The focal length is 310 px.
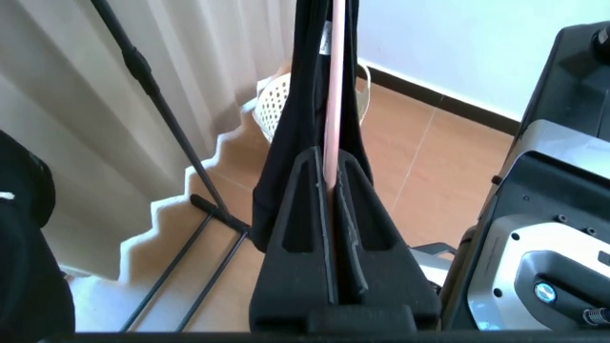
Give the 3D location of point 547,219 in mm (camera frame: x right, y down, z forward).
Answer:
(261, 51, 324)

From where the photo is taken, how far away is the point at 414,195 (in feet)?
4.225

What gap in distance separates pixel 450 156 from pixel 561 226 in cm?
115.4

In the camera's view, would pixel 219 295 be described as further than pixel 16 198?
Yes

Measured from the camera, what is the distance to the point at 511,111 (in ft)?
4.413

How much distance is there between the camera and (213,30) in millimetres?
952

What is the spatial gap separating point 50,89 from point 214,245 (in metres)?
0.737

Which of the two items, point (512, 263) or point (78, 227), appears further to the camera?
point (78, 227)

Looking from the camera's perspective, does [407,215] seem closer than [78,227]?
No

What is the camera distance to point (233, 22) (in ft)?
3.458

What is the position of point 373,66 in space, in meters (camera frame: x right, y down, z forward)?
(0.362, -0.535, 1.561)

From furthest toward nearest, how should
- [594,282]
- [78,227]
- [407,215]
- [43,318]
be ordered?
[407,215] > [78,227] > [43,318] > [594,282]

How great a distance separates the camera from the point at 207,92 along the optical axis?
1.109 m

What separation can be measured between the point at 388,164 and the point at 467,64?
1.737 ft

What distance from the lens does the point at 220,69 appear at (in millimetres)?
1076

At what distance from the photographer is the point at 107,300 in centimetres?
111.2

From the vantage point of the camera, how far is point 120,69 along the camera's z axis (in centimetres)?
81.0

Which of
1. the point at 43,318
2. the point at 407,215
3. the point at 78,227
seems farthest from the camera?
the point at 407,215

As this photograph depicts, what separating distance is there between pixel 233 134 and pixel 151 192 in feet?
1.516

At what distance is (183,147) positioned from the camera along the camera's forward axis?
75.7cm

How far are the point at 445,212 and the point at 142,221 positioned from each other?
119.6 cm

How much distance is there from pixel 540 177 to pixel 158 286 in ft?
3.888

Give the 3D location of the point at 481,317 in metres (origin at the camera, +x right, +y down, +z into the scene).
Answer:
(0.161, 0.130, 0.273)
